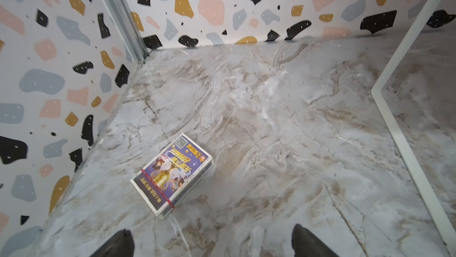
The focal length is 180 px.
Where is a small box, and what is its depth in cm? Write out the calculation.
Location: (163, 182)
Edges: (155, 157), (188, 191)
Size in the image = sqrt((188 - 155)^2 + (191 - 157)^2) = 47 px
True size ≈ 6.0 cm
Depth = focal length * true size / size in the image = 180 * 6.0 / 47 = 23.0 cm
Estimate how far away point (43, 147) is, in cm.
28.4
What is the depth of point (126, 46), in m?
0.443
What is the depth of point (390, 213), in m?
0.176
